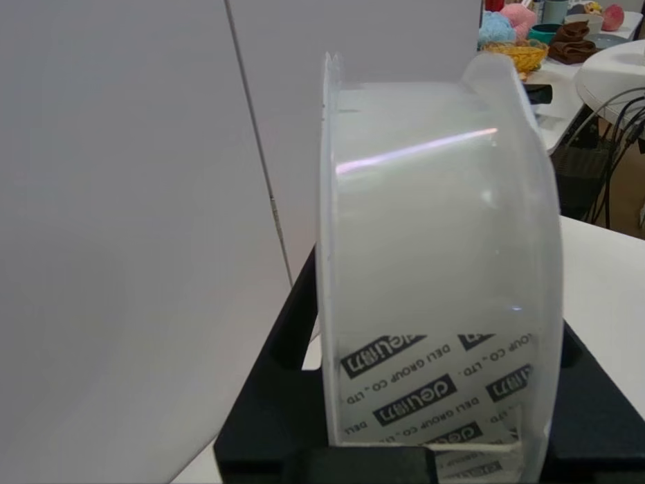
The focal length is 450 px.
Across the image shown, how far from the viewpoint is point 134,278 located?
0.341 m

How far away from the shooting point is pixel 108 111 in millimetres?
288

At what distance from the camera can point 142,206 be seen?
327 millimetres

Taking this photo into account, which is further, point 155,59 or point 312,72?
point 312,72

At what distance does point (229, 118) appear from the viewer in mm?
357

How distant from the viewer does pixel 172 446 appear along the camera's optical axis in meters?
0.426

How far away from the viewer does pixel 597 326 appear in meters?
0.495

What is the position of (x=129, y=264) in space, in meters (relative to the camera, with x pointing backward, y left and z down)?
(-0.334, 0.138, 0.017)

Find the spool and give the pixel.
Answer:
[437, 272]

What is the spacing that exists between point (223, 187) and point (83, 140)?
0.370 feet

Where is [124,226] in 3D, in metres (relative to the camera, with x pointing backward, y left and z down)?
(-0.322, 0.135, -0.011)

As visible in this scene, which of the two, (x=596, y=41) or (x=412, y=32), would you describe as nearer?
(x=412, y=32)

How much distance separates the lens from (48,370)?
0.315m

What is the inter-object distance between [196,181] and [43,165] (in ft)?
0.344

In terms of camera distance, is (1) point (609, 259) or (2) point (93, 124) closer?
(2) point (93, 124)

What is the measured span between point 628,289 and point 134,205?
0.565 meters

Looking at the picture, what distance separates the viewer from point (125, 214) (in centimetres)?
31.9

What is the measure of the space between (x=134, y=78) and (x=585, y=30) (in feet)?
4.910
